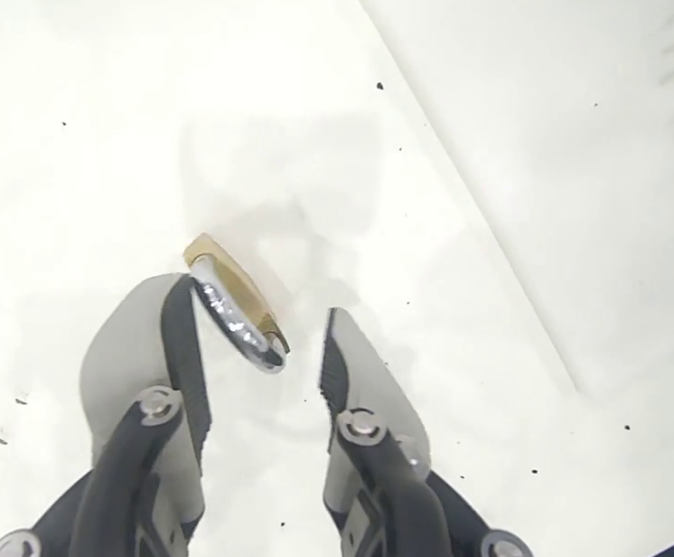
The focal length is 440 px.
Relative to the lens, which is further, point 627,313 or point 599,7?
point 627,313

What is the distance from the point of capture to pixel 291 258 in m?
0.162

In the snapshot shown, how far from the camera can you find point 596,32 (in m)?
0.157

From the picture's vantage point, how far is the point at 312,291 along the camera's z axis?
0.546ft

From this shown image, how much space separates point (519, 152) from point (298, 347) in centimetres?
10.5

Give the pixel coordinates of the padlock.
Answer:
[230,272]

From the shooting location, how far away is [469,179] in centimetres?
16.4

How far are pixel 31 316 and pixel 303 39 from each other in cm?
14.1

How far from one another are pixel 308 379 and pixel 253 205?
7.2 centimetres

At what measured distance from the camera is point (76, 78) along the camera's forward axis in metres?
0.136

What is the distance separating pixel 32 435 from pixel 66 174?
0.369 feet

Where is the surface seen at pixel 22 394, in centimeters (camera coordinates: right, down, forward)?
(-13.1, 4.8, 15.8)

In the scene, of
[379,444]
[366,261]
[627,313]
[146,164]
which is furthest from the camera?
[627,313]

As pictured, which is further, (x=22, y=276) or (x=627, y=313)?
(x=627, y=313)

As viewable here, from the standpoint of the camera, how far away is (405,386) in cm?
18.3

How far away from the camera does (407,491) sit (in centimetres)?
7.8

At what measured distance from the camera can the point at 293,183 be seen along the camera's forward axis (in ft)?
0.511

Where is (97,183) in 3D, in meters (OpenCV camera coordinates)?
(-0.084, -0.034, 0.145)
